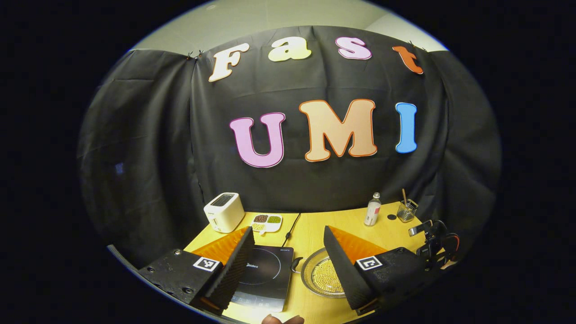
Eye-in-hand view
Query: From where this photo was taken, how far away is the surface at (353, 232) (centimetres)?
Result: 52.0 centimetres
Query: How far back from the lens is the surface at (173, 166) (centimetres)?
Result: 64.2 centimetres
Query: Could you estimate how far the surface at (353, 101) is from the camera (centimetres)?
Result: 53.2 centimetres
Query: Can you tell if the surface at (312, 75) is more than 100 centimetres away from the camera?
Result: No
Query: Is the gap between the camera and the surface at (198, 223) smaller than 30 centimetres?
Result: No
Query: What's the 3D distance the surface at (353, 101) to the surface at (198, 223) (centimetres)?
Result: 118.9 centimetres
